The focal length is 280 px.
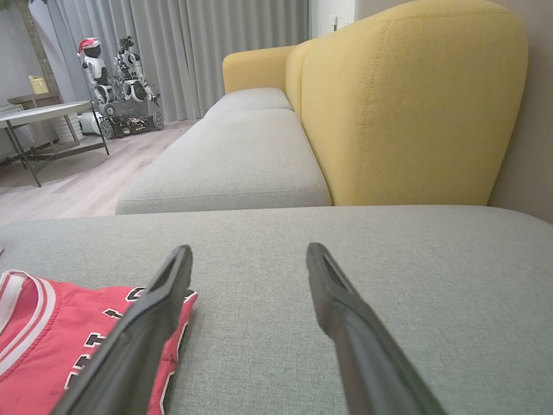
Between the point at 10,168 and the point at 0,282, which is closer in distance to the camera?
the point at 0,282

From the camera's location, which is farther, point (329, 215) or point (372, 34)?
point (372, 34)

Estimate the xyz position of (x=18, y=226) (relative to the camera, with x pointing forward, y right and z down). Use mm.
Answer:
(529, -541, 38)

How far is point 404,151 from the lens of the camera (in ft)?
1.934

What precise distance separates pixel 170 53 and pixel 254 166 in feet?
11.379

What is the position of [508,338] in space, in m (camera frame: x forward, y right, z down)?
(0.261, 0.208, 0.117)

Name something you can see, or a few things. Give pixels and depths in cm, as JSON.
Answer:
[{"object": "jersey", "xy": [37, 345], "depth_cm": 22.2}]

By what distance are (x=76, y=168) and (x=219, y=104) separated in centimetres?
127.5

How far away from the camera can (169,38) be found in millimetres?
3408

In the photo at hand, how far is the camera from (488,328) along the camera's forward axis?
0.886ft

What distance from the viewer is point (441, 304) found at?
29.7 cm

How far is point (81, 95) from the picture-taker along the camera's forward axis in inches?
142.60

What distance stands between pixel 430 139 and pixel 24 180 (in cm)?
268.5

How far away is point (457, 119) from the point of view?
0.561m

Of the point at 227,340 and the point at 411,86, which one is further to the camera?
the point at 411,86

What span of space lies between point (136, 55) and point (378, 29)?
3.381m

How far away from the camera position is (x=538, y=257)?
36.9cm

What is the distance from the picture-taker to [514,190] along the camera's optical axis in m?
0.602
